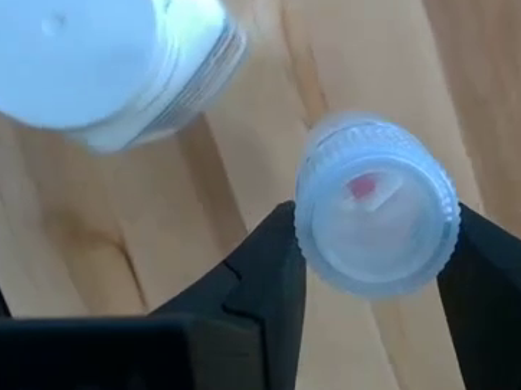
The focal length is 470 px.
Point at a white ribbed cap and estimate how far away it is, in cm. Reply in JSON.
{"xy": [377, 202], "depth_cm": 8.6}
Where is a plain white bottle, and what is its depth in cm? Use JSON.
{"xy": [95, 38], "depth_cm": 8.5}
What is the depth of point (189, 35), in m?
0.10
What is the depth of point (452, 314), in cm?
8.9
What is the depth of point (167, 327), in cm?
3.5
